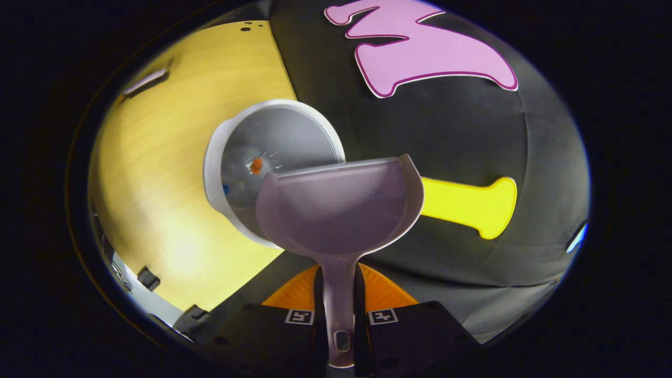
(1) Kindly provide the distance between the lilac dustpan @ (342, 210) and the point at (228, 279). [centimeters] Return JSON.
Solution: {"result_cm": 42.4}
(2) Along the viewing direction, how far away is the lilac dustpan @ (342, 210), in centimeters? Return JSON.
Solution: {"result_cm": 17.6}
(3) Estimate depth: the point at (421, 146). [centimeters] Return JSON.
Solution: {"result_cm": 27.9}
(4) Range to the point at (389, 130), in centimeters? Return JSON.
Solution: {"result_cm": 30.7}
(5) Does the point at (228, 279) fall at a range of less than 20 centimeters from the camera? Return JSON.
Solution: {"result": false}
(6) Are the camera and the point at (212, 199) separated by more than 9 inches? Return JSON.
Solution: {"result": false}
